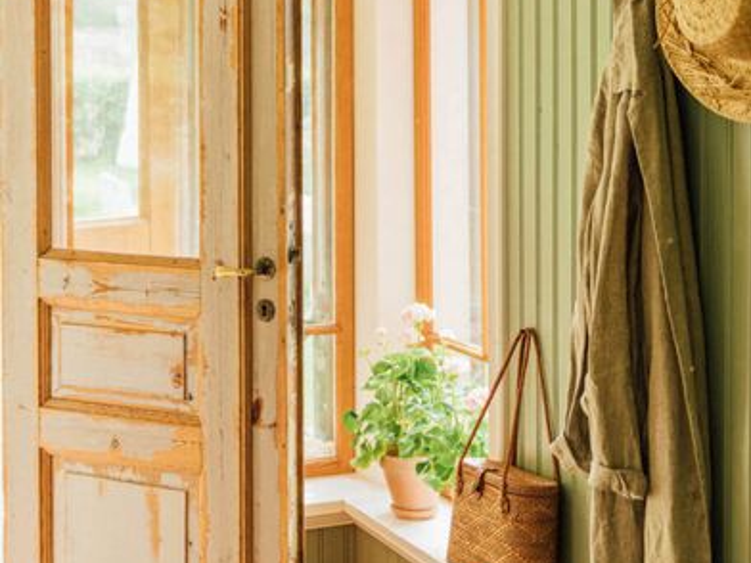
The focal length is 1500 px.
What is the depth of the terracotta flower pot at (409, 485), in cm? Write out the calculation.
Opposite edges: (409, 458), (409, 521)
Physical size ≈ 15.3 cm
Apparent size = 521 - 458 = 63 px
Distance from the camera = focal length × physical size / apparent size = 1500 × 15.3 / 63 = 364.3 cm
